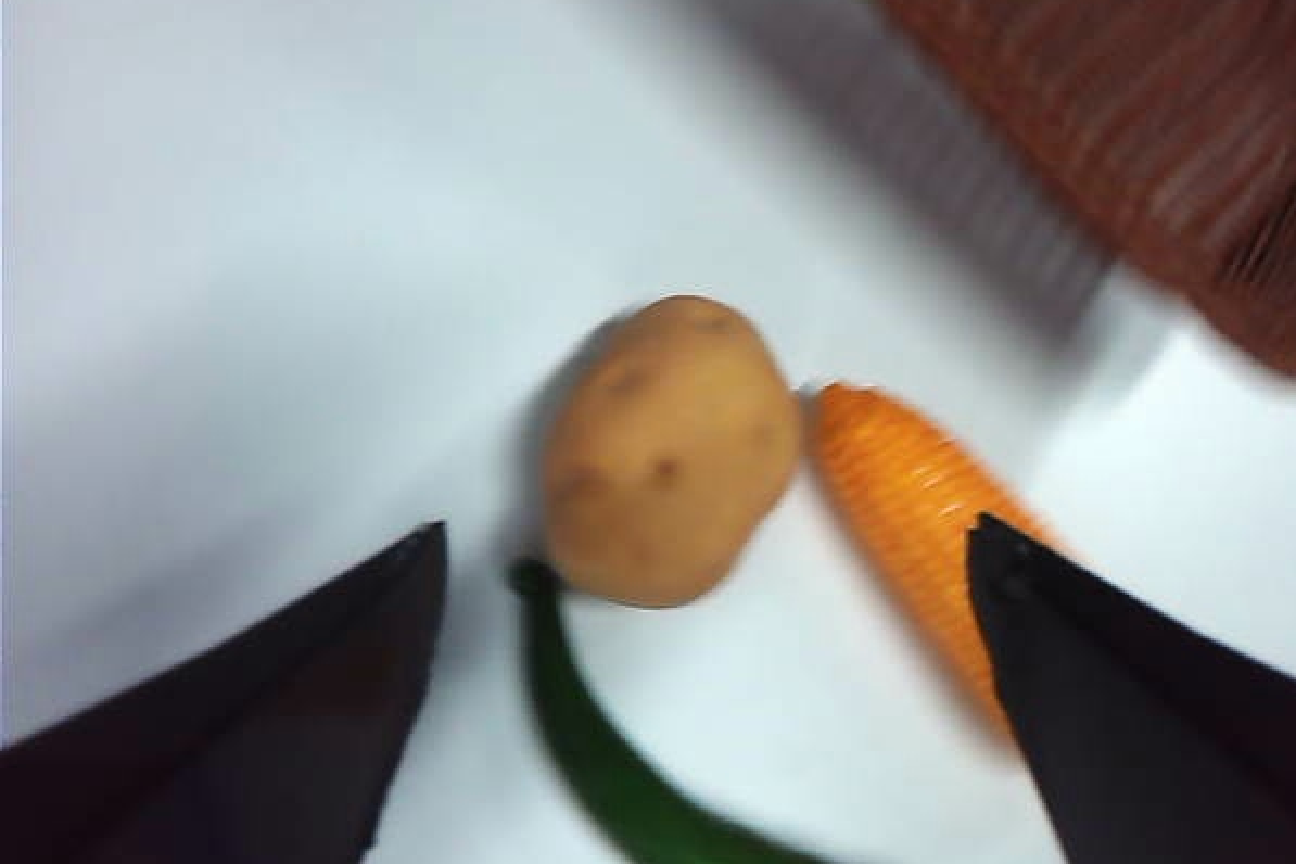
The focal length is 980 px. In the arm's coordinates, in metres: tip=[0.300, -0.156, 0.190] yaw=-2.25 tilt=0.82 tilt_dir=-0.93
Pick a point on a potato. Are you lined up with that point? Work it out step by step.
Potato: at (674, 448)
Where the gripper would land, going straight down: (559, 689)
Error right in the picture ~ 0.019 m
Error up in the picture ~ 0.054 m
Picture right, in the arm's axes = (cos(yaw), sin(yaw)) = (cos(-2.25), sin(-2.25)) = (-0.628, -0.778)
Picture up, in the arm's axes = (-sin(yaw), cos(yaw)) = (0.778, -0.628)
Move = error right * picture right + error up * picture up = 0.019 * (-0.628, -0.778) + 0.054 * (0.778, -0.628) = (0.030, -0.049) m
Goal = tip + move = (0.300, -0.156) + (0.030, -0.049) = (0.330, -0.205) m
Distance to move = sqrt(0.030**2 + (-0.049)**2) = 0.057 m
Lined up (within 0.02 m)? 0.057 >= 0.02, so no
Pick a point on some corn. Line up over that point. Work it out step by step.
Corn: at (908, 491)
Where the gripper would land, going straight down: (559, 689)
Error right in the picture ~ 0.093 m
Error up in the picture ~ 0.052 m
Picture right, in the arm's axes = (cos(yaw), sin(yaw)) = (cos(-2.25), sin(-2.25)) = (-0.628, -0.778)
Picture up, in the arm's axes = (-sin(yaw), cos(yaw)) = (0.778, -0.628)
Move = error right * picture right + error up * picture up = 0.093 * (-0.628, -0.778) + 0.052 * (0.778, -0.628) = (-0.018, -0.105) m
Goal = tip + move = (0.300, -0.156) + (-0.018, -0.105) = (0.282, -0.261) m
Distance to move = sqrt((-0.018)**2 + (-0.105)**2) = 0.107 m
Lined up to begin with (within 0.02 m)? 0.107 >= 0.02, so no
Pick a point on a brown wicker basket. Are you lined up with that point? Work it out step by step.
Brown wicker basket: at (1160, 3)
Where the gripper would land, going straight down: (559, 689)
Error right in the picture ~ 0.192 m
Error up in the picture ~ 0.229 m
Picture right, in the arm's axes = (cos(yaw), sin(yaw)) = (cos(-2.25), sin(-2.25)) = (-0.628, -0.778)
Picture up, in the arm's axes = (-sin(yaw), cos(yaw)) = (0.778, -0.628)
Move = error right * picture right + error up * picture up = 0.192 * (-0.628, -0.778) + 0.229 * (0.778, -0.628) = (0.058, -0.293) m
Goal = tip + move = (0.300, -0.156) + (0.058, -0.293) = (0.358, -0.449) m
Distance to move = sqrt(0.058**2 + (-0.293)**2) = 0.299 m
Lined up (within 0.02 m)? 0.299 >= 0.02, so no
